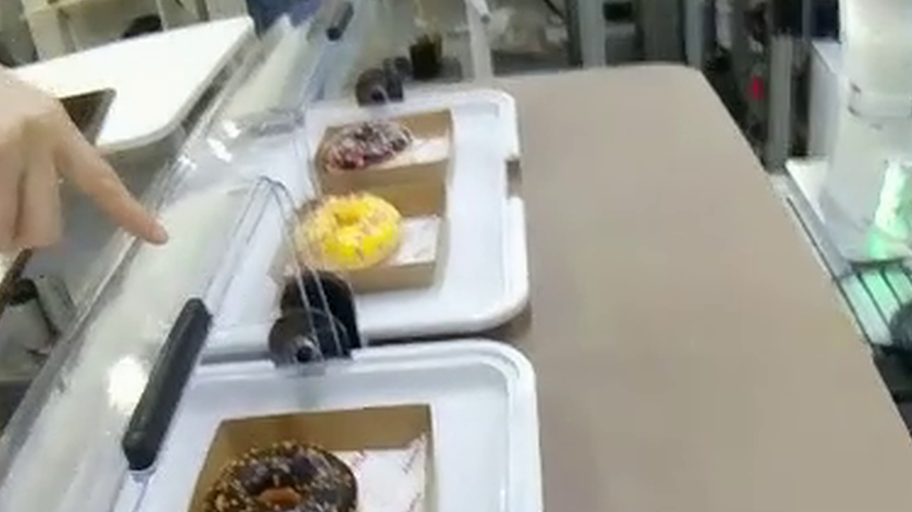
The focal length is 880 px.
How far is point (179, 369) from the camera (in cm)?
34.2
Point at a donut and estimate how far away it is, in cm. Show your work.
Location: (281, 505)
Edges: (206, 508), (357, 508)
Size in the image = 357 - 206 = 151 px
Physical size ≈ 9.1 cm
Depth = focal length × physical size / size in the image = 880 × 9.1 / 151 = 53.0 cm
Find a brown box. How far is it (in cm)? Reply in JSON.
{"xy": [423, 201], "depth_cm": 80.5}
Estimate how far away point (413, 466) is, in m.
0.545
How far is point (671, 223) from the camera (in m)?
0.751
